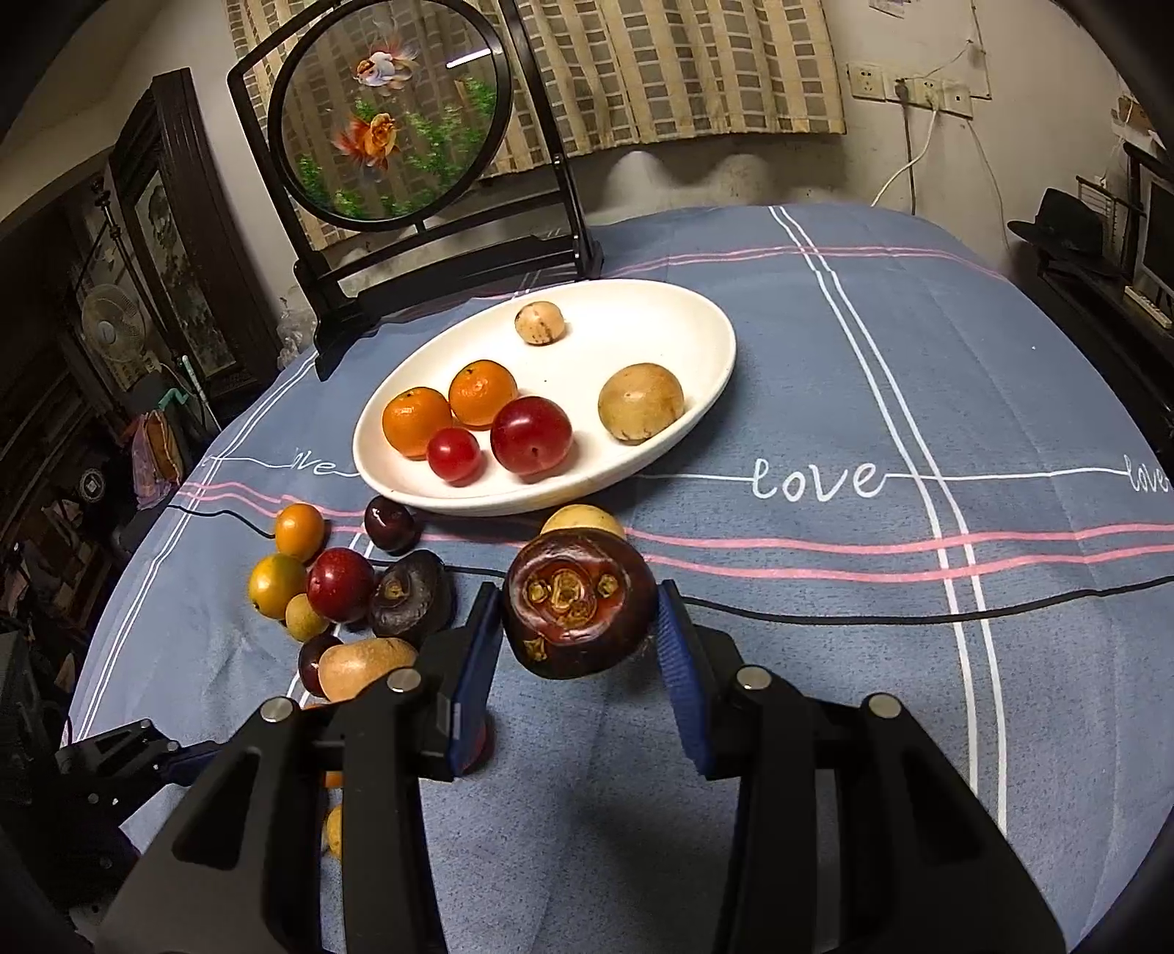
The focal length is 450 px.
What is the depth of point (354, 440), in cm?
26.7
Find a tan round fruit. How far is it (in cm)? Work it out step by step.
Pixel: (642, 398)
Edges: (604, 424), (675, 377)
Apparent size = sqrt((675 - 604)^2 + (424 - 377)^2) = 85 px
Physical size ≈ 4.4 cm
Distance = focal length * physical size / apparent size = 450 * 4.4 / 85 = 23.3 cm
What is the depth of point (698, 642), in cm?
9.1
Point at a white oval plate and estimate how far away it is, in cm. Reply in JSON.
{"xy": [621, 323], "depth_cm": 32.9}
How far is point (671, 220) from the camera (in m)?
0.501
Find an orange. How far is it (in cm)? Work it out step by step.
Pixel: (483, 385)
Edges: (456, 417), (503, 367)
Apparent size = sqrt((503 - 456)^2 + (417 - 367)^2) = 69 px
Physical size ≈ 4.3 cm
Distance = focal length * physical size / apparent size = 450 * 4.3 / 69 = 28.0 cm
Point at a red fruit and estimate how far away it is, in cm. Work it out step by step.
Pixel: (532, 428)
Edges: (492, 447), (568, 422)
Apparent size = sqrt((568 - 492)^2 + (447 - 422)^2) = 80 px
Physical size ≈ 4.0 cm
Distance = focal length * physical size / apparent size = 450 * 4.0 / 80 = 22.5 cm
